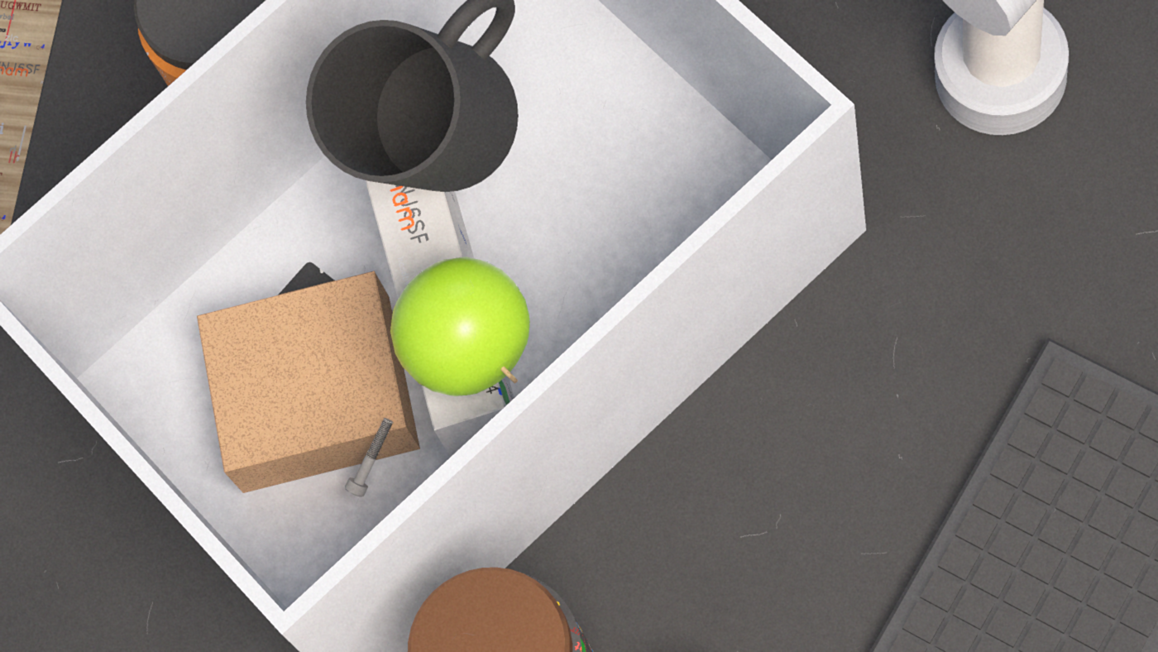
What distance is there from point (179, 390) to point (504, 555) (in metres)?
0.215

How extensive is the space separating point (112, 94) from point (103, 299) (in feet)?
0.522

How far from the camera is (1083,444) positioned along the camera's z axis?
1.424 meters

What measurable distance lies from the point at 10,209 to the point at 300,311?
93.8cm

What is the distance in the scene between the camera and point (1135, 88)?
150.2 centimetres

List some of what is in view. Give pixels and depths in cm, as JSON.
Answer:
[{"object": "bolt", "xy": [369, 460], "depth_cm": 144.1}]

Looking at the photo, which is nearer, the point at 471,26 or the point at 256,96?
the point at 256,96

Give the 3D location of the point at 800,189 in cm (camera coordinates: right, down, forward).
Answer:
(11.2, -6.9, 136.9)

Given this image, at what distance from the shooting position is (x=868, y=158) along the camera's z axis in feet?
4.952

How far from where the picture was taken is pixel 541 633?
129.4 centimetres

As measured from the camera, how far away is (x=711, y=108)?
152.9cm

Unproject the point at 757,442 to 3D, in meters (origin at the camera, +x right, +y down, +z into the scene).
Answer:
(0.096, 0.063, 1.463)

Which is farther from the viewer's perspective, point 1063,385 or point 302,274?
point 302,274

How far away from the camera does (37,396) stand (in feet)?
5.015

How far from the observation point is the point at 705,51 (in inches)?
57.32

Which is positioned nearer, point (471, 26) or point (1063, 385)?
point (1063, 385)

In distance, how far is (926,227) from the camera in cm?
149.1

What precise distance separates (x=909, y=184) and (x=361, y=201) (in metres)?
0.309
